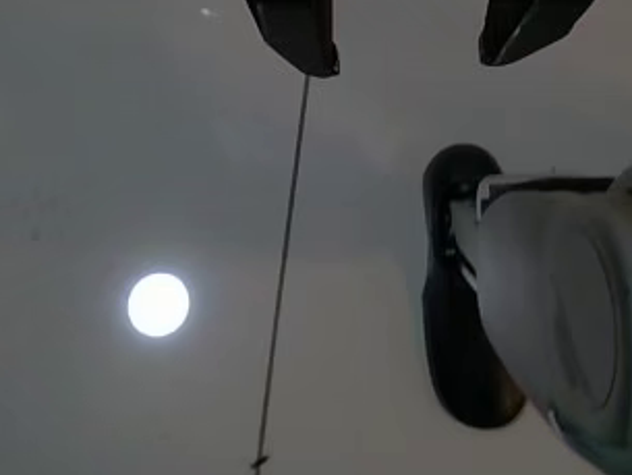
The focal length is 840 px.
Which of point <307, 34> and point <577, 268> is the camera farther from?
point <577, 268>
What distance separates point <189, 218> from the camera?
623 mm
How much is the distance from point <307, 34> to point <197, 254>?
539 mm
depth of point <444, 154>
603 mm
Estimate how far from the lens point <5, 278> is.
618 mm
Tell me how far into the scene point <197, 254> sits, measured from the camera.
619 mm
